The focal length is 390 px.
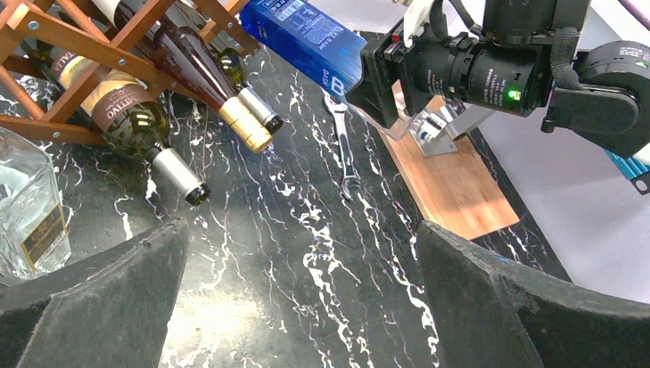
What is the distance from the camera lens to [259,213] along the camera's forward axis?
0.544m

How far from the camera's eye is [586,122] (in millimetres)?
298

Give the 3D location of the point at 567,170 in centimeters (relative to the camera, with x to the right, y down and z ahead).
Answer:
(47.6, -2.6, 77.3)

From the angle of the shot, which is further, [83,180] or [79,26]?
[83,180]

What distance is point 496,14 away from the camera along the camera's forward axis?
1.004ft

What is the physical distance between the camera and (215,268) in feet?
1.566

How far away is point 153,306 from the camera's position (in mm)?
115

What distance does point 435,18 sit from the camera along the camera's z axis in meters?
0.363

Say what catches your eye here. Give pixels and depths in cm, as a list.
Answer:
- square blue bottle [306, 36]: 47.4 cm
- reddish-brown lattice wine rack [25, 26]: 27.5 cm
- wrench [346, 147]: 68.2 cm

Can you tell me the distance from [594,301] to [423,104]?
14.31 inches

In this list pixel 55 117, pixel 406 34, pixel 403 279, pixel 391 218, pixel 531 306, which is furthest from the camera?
pixel 391 218

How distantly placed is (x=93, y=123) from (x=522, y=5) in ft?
1.435

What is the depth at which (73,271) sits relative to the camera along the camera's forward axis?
0.090 metres

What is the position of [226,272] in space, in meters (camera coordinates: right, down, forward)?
(-0.124, 0.111, 0.482)

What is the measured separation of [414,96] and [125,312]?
0.353 m

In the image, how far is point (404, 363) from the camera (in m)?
0.525

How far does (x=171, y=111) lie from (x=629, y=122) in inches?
20.93

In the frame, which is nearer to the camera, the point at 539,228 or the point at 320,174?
the point at 320,174
